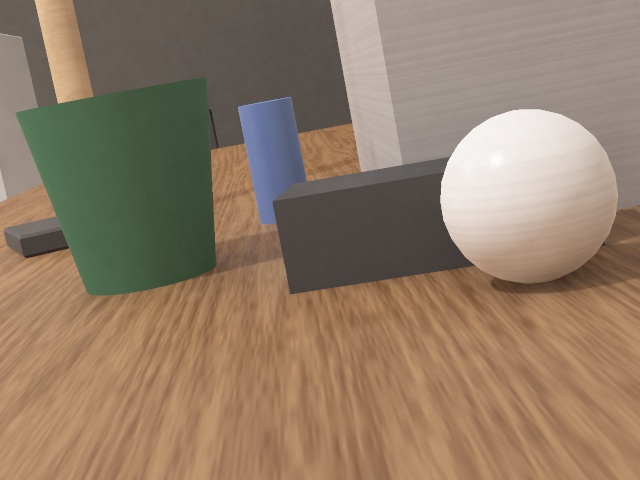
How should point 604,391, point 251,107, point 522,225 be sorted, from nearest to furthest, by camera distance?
1. point 604,391
2. point 522,225
3. point 251,107

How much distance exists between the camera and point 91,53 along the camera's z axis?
437.6 centimetres

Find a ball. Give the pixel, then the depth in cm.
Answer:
(529,196), 30.7 cm

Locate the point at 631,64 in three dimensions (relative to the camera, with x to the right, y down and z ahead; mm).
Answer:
(131, -74, 430)

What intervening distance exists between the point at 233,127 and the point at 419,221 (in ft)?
12.132

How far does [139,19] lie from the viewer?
4176 millimetres

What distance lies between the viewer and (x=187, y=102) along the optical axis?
454 mm

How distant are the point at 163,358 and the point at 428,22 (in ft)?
0.610

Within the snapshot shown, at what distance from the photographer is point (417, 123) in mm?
431

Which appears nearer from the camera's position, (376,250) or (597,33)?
(376,250)

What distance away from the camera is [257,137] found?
590 millimetres

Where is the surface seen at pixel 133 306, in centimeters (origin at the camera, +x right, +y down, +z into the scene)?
(-7.8, 2.8, 42.7)

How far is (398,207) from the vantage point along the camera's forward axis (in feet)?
1.248

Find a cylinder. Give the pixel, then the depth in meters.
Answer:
(271, 151), 0.590 meters

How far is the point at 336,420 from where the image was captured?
0.241 meters

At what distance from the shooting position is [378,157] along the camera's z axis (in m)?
0.554

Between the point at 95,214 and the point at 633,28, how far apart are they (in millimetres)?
244

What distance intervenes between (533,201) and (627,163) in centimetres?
14.7
